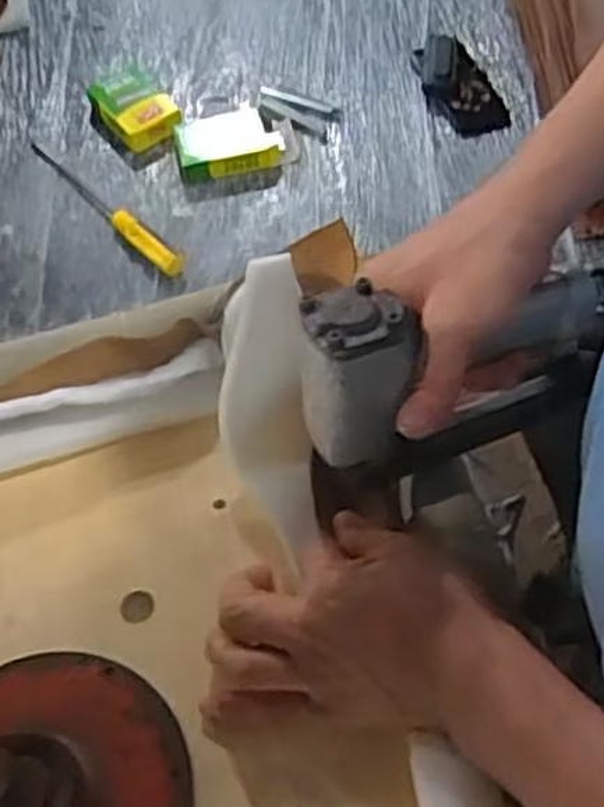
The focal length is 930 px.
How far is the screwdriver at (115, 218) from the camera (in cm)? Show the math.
Edge pixels: (32, 142), (181, 275)
Actual size parallel to the image plane: about 24.4 cm
Apparent size = sqrt((181 - 32)^2 + (275 - 142)^2) = 200 px
Distance from the camera = focal length * actual size / apparent size = 930 * 24.4 / 200 = 113.5 cm
